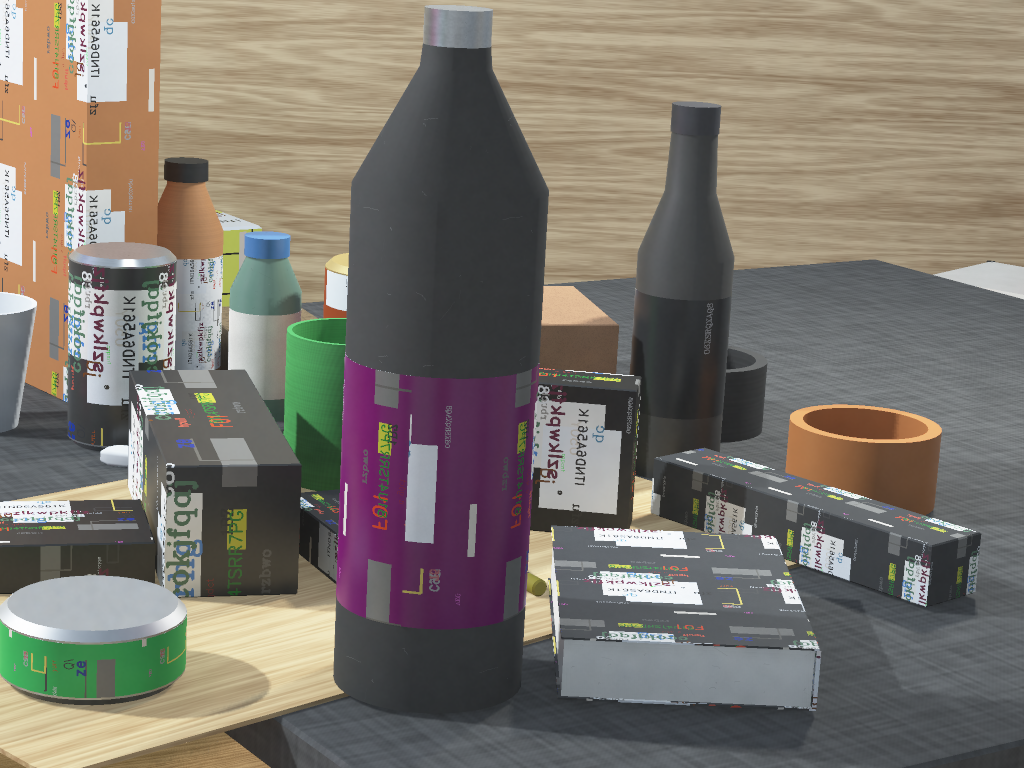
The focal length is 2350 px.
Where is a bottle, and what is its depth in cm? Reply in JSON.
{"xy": [264, 315], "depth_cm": 153.4}
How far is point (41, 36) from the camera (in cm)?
154.5
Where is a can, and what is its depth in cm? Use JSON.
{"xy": [115, 333], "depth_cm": 143.7}
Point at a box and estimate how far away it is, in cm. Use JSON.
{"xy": [819, 525], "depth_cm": 128.7}
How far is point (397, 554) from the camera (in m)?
1.043
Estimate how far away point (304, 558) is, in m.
1.266
